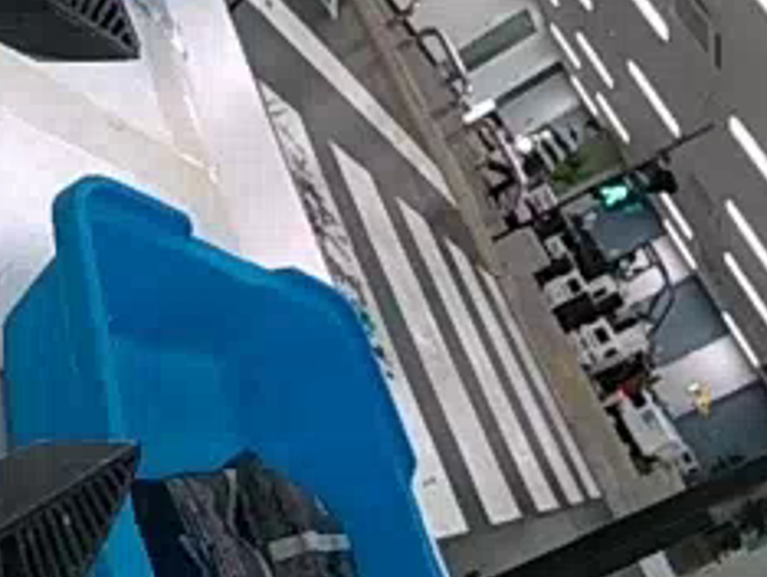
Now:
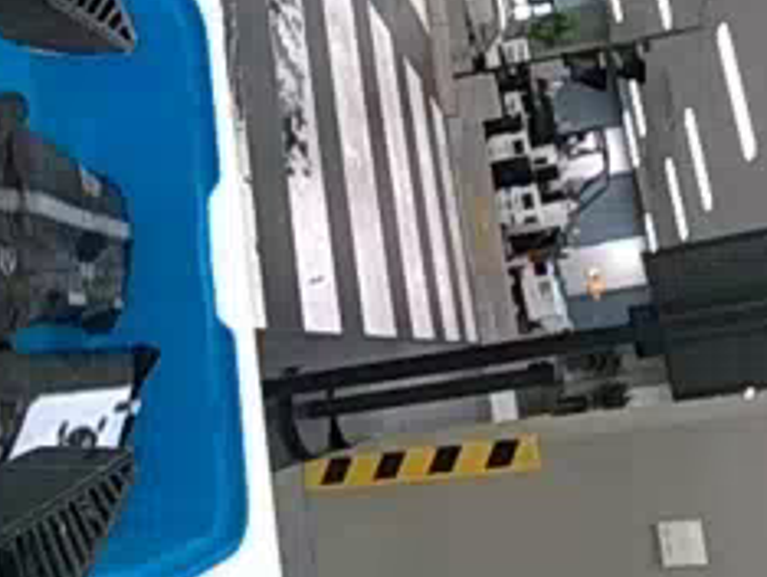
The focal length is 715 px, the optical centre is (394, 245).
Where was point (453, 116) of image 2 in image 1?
[504, 276]
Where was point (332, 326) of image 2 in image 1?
[458, 526]
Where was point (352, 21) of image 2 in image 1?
[389, 221]
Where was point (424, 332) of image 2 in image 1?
[547, 503]
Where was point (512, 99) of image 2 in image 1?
[554, 243]
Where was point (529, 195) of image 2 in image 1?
[600, 329]
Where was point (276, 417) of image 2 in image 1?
out of view
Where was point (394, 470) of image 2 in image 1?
out of view
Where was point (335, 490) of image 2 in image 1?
out of view
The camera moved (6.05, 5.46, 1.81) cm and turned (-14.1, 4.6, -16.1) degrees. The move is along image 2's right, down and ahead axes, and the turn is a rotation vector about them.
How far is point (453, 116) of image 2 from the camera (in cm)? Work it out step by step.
Match in image 1: (504, 276)
Lens distortion: small
With the camera's turn undone = (504, 276) rotated by (14.1, -4.6, 16.1) degrees = (459, 123)
Parallax in y = 123 − 116 = 7 px, too small to triangulate
Depth ≈ 709.9 cm
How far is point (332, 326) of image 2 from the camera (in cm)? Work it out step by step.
Match in image 1: (458, 526)
Lens distortion: small
With the camera's turn undone = (458, 526) rotated by (14.1, -4.6, 16.1) degrees = (347, 338)
Parallax in x = 347 − 332 = 15 px
Pixels from centre = 347 − 394 = -47 px
Depth = (focal length × move right − pixels from centre × move ahead) / parallax = (715 × 6.05 − (-47) × 1.81) / 15 = (4325.75 − (-85.07)) / 15 = 4410.82 / 15 = 294.1 cm
